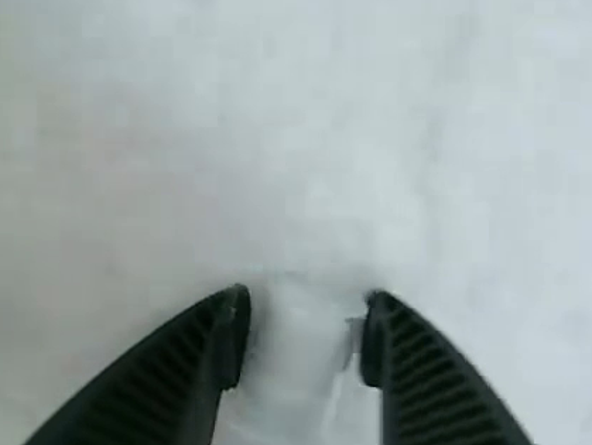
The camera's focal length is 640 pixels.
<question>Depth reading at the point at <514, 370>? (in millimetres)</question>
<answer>~144 millimetres.</answer>
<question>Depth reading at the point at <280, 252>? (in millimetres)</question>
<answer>~139 millimetres.</answer>
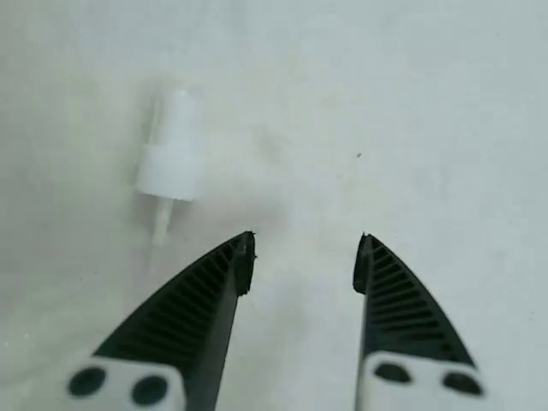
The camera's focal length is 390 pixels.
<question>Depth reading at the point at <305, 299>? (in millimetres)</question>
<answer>~170 millimetres.</answer>
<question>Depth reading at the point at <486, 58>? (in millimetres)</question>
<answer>~174 millimetres.</answer>
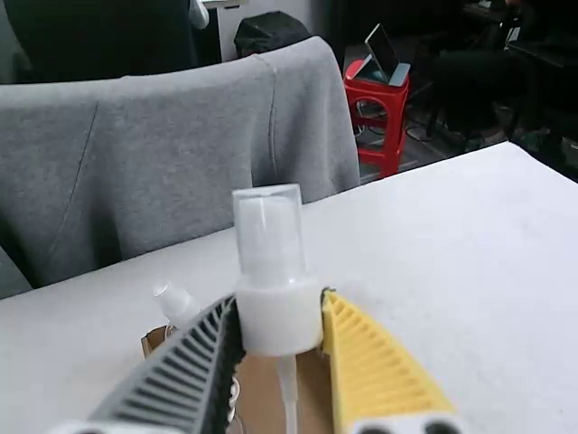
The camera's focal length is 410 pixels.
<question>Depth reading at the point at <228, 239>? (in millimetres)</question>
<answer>~517 millimetres.</answer>
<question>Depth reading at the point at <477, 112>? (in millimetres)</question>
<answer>~1404 millimetres.</answer>
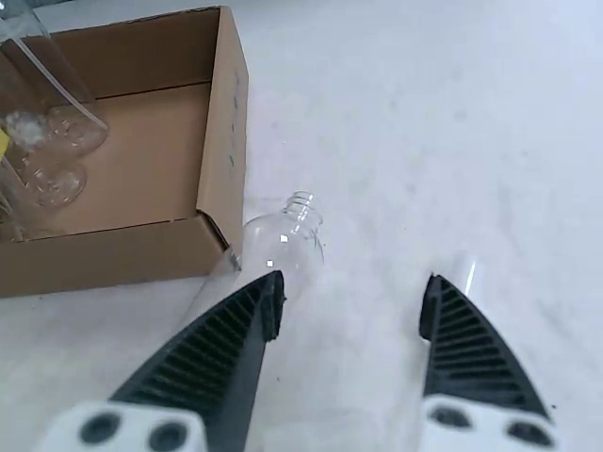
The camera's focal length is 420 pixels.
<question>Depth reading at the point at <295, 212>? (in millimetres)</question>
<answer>~231 millimetres.</answer>
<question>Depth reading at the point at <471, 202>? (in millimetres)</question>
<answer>~220 millimetres.</answer>
